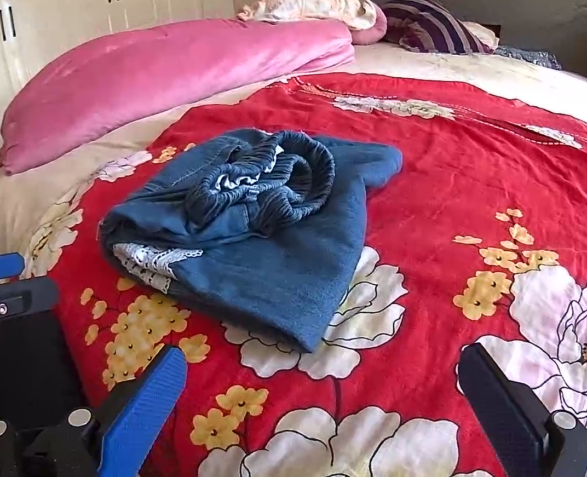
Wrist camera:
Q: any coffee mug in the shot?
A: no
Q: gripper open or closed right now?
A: open
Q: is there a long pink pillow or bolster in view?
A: yes
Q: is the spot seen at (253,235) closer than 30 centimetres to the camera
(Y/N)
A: Y
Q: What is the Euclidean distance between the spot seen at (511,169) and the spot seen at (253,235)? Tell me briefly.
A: My estimate is 29.5 centimetres.
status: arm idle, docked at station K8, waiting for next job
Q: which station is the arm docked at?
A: K8
